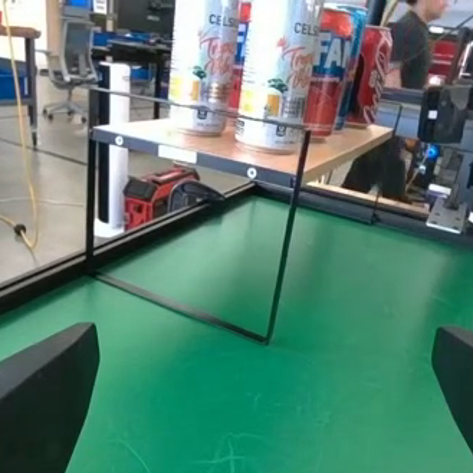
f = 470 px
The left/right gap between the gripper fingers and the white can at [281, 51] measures 3 centimeters to the right.
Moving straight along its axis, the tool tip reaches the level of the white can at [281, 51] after 32 centimeters.
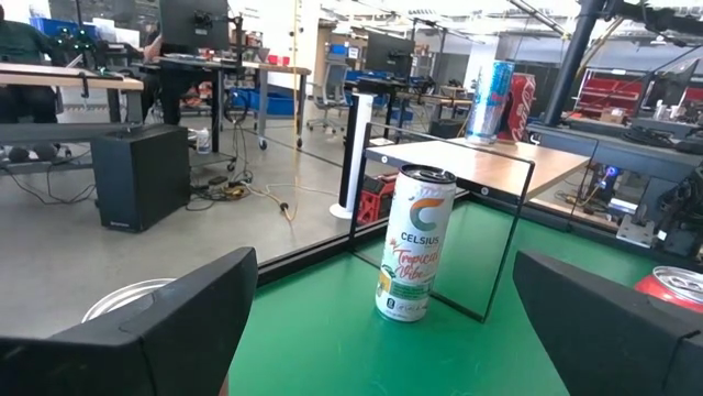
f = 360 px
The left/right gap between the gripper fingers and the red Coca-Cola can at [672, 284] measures 32 centimeters to the right.
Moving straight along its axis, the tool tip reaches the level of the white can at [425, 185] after 20 centimeters.
